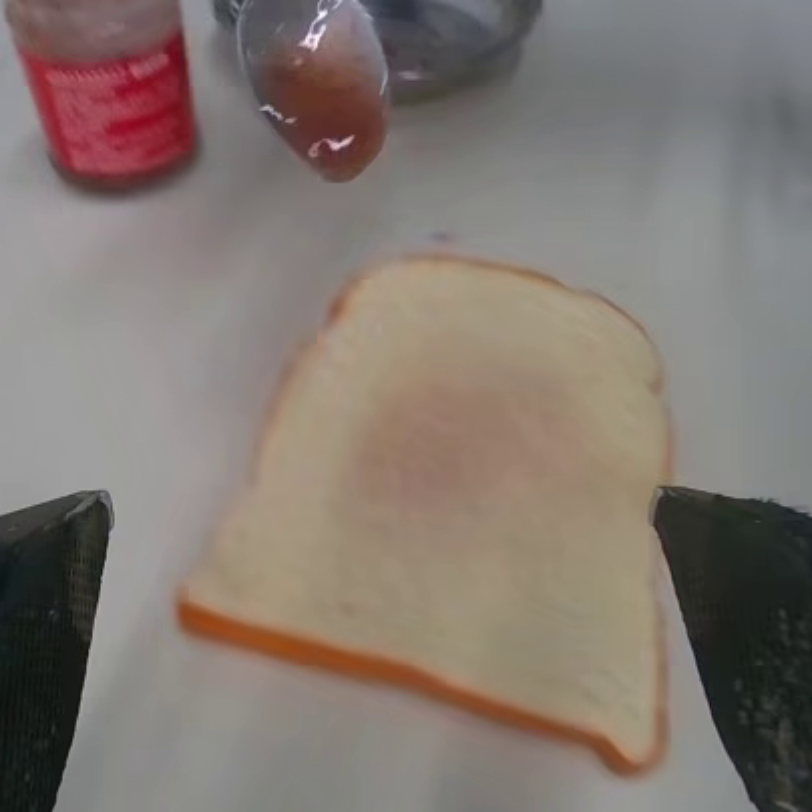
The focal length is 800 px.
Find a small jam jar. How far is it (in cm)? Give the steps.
Location: (97, 23)
Edge pixels: (26, 79), (186, 57)
Apparent span = sqrt((186 - 26)^2 + (79 - 57)^2) = 162 px
True span: about 5.2 cm
Distance = focal length * true span / apparent span = 800 * 5.2 / 162 = 25.7 cm
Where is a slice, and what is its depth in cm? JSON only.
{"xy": [435, 535], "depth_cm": 18.6}
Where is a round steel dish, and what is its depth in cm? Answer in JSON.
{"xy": [453, 17], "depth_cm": 35.9}
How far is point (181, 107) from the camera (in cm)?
27.3
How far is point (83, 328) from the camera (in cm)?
24.6
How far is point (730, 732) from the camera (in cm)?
8.4
